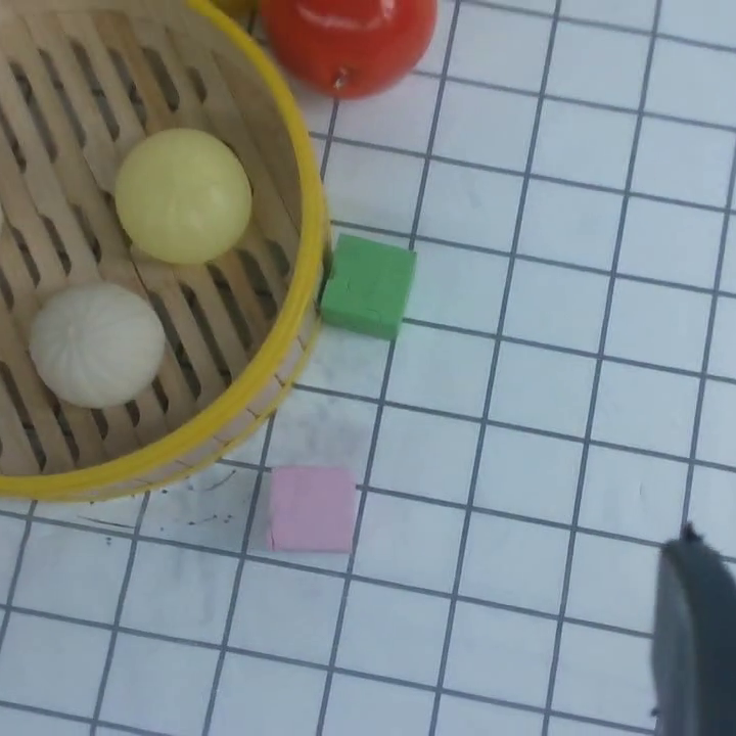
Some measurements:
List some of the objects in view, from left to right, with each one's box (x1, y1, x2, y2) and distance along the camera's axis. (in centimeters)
- yellow bun: [114, 129, 252, 265], 38.1 cm
- pink block: [267, 466, 357, 552], 38.5 cm
- green block: [321, 235, 416, 340], 40.3 cm

